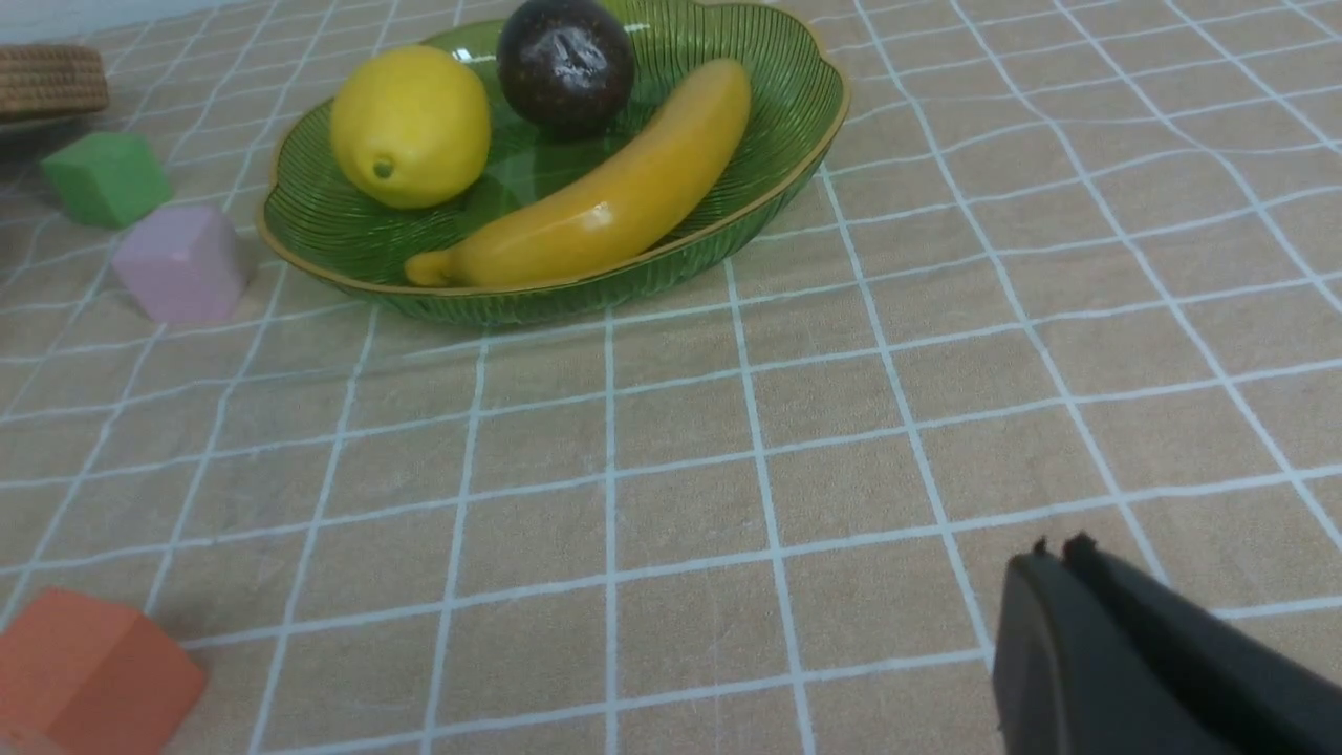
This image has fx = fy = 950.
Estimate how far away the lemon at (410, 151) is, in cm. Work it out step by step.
Physical size: about 6.8 cm
Endpoints: (410, 45), (410, 209)
Apparent size = 209 - 45 = 164 px
Depth = focal length * physical size / apparent size = 950 * 6.8 / 164 = 39.4 cm
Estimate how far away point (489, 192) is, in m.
0.45
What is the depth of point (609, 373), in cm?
34.2
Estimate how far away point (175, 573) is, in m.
0.30
